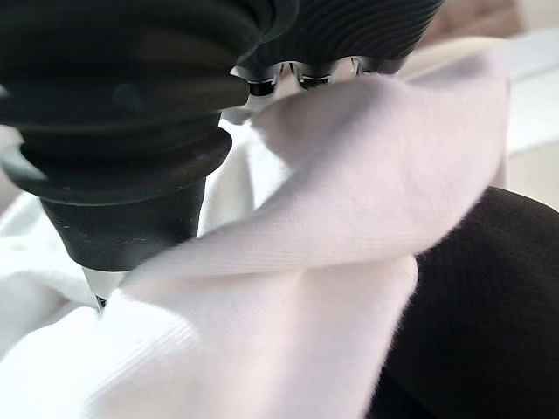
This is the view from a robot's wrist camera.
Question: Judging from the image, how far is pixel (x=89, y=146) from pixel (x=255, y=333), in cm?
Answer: ~5.8 centimeters

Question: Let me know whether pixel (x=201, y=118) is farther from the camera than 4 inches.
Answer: Nope

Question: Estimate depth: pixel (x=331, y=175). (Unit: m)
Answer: ~0.065 meters

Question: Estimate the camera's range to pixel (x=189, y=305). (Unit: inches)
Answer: ~2.8 inches

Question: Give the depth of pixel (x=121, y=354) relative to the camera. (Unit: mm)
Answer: ~66 millimeters

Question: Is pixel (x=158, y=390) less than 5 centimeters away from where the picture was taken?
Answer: Nope

